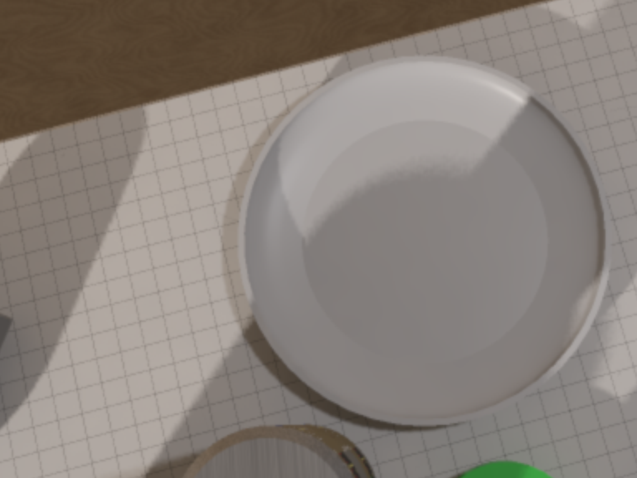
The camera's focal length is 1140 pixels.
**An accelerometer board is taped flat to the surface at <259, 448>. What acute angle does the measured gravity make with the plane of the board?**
approximately 90°

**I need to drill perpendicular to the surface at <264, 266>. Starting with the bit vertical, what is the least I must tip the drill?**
approximately 27°

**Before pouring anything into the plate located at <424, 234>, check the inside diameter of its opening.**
approximately 16.0 cm

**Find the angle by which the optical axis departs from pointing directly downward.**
approximately 11°

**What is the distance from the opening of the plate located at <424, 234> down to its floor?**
approximately 1.4 cm

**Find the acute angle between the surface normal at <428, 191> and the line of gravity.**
approximately 0°

